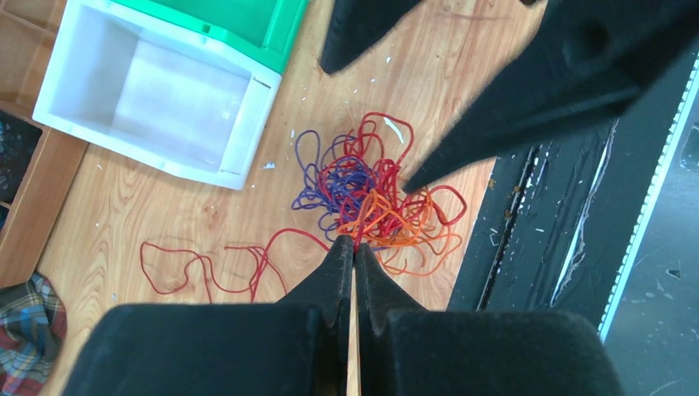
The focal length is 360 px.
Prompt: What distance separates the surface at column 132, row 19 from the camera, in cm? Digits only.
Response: 30.0

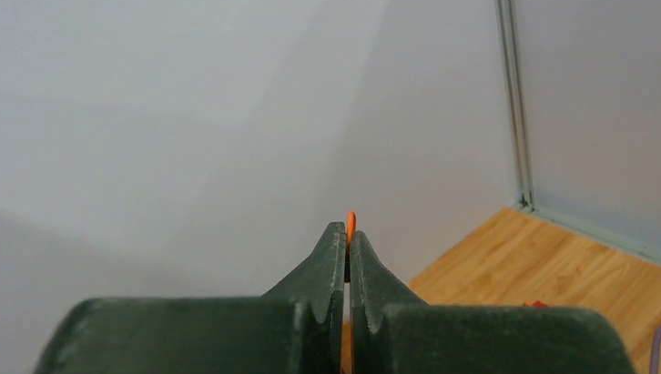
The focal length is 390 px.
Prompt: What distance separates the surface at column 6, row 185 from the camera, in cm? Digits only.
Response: 54.5

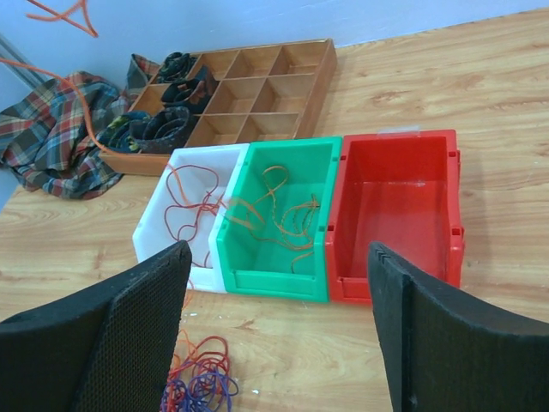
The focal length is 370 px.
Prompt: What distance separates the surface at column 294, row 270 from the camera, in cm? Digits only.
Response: 43.5

